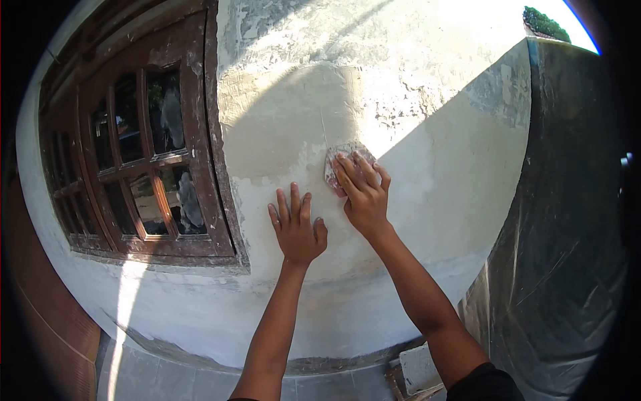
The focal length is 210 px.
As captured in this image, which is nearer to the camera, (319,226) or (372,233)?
(372,233)

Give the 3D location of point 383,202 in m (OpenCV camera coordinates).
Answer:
(0.114, -0.006, 0.362)

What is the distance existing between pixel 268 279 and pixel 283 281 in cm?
12.7

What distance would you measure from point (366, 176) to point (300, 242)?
18.3 cm

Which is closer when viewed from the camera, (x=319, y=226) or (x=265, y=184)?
(x=265, y=184)

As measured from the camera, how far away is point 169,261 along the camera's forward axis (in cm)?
48.5

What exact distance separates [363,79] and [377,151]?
14.2 cm

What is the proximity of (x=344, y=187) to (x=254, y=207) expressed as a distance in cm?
18.5

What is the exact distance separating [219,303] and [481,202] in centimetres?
86.9

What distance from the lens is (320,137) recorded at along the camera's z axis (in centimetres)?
35.4

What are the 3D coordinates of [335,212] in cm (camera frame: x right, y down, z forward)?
(3.2, 1.4, 42.8)

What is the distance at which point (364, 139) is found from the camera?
36.4 centimetres

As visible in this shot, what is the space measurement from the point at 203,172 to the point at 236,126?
141 millimetres

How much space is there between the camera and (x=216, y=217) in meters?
0.439

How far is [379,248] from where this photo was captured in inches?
14.24

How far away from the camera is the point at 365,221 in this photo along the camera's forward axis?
1.173ft

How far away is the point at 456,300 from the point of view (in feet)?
2.599

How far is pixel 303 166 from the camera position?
1.230ft

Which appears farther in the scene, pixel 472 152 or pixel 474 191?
pixel 474 191

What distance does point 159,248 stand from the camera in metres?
0.461

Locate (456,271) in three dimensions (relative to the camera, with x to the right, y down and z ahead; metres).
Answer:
(0.509, 0.247, 0.611)
